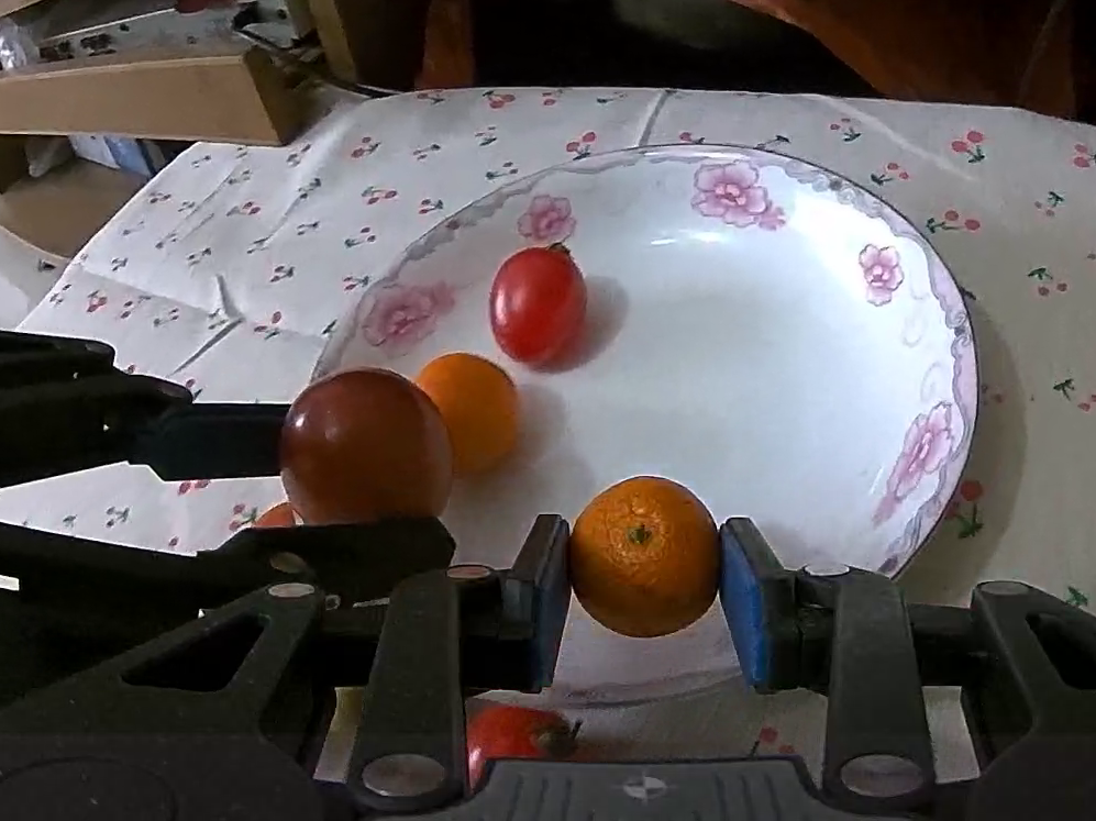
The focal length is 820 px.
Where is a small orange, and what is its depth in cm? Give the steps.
Location: (473, 408)
Edge pixels: (452, 353), (500, 469)
Size in pixels = √((500 - 452)² + (469 - 353)²) = 126 px
Physical size ≈ 3.4 cm
Distance = focal length · physical size / size in pixels = 820 · 3.4 / 126 = 22.1 cm
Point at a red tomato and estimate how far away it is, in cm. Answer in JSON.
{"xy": [539, 304], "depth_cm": 23.8}
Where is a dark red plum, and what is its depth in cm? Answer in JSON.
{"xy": [366, 447], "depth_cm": 17.3}
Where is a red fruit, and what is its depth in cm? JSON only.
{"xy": [518, 739], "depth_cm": 15.5}
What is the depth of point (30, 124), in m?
0.513
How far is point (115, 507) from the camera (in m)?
0.246
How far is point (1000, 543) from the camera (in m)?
0.189
